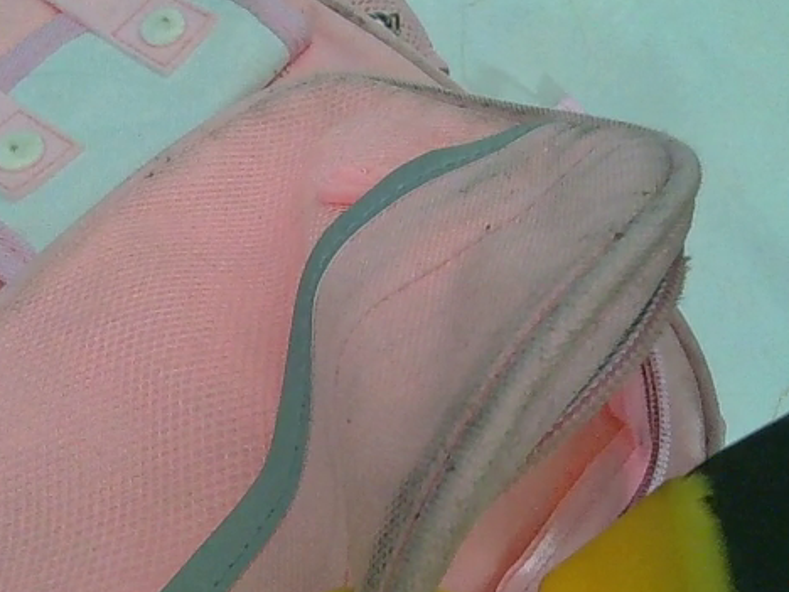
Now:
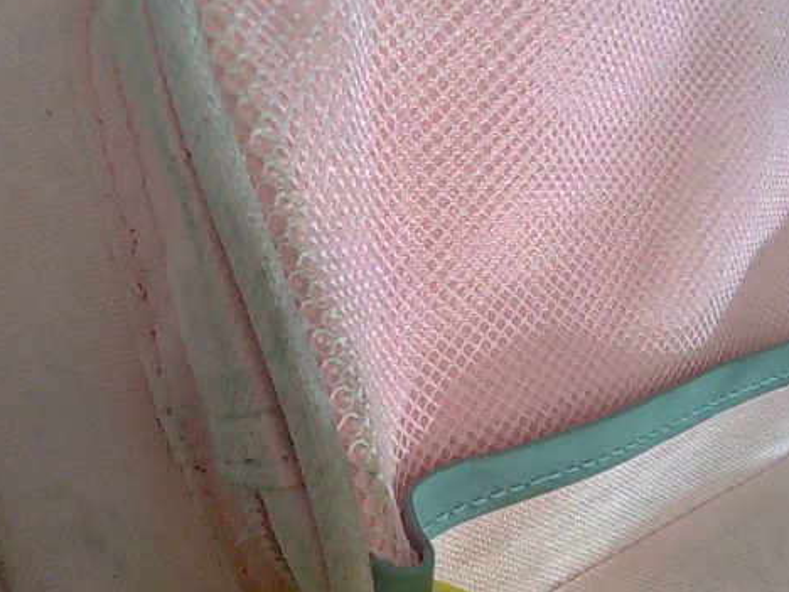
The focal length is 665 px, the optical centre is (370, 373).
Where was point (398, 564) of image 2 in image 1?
moved
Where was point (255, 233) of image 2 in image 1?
out of view
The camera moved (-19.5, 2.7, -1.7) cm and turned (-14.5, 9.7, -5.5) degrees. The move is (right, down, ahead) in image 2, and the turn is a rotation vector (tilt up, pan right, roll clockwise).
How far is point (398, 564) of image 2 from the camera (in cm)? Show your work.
Same point in image 1: it moved, so can't triangulate
Estimated depth ≈ 7.5 cm
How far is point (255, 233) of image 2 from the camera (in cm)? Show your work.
Same point in image 1: out of view, so can't triangulate
Estimated depth ≈ 6.8 cm
